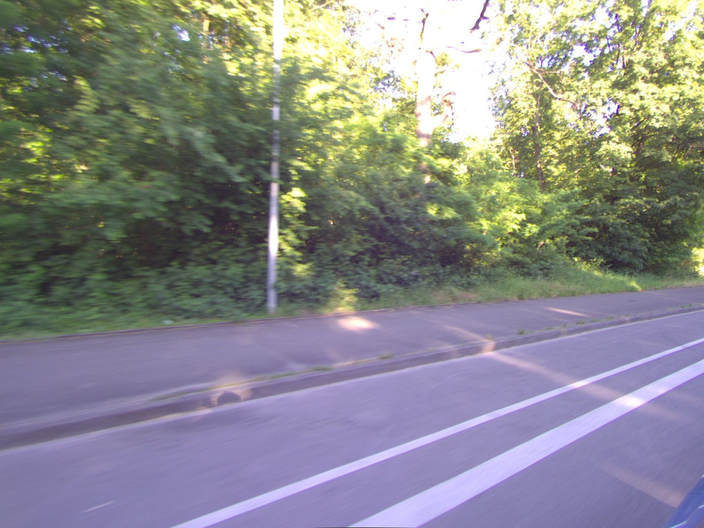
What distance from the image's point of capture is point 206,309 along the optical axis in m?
8.61

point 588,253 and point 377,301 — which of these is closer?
point 377,301

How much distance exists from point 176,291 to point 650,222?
2650cm

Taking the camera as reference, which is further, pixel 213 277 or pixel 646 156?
pixel 646 156

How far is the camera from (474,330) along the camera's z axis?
865 centimetres

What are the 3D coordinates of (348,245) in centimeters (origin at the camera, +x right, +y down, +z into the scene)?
(-9, -48, 1152)

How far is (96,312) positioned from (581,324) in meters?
9.96

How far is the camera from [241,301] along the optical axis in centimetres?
960

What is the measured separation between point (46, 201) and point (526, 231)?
50.1 ft

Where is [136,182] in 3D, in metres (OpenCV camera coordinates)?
(-4.09, -1.49, 8.43)

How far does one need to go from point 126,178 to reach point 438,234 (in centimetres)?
816

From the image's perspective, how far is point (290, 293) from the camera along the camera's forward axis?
10.3 m

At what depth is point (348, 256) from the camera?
1230cm

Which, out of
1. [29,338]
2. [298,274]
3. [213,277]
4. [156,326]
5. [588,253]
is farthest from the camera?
[588,253]

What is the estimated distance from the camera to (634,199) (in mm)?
25394

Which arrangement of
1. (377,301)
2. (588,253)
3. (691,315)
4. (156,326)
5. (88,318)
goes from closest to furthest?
(156,326) < (88,318) < (377,301) < (691,315) < (588,253)

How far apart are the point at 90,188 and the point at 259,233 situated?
417cm

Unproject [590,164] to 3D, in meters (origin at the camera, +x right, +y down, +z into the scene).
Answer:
(14.02, -5.60, 25.15)

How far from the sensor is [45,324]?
7391 mm

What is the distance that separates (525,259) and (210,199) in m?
13.1

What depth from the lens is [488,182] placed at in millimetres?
16740

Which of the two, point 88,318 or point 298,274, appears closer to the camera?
point 88,318

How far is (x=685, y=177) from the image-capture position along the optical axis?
2288 cm
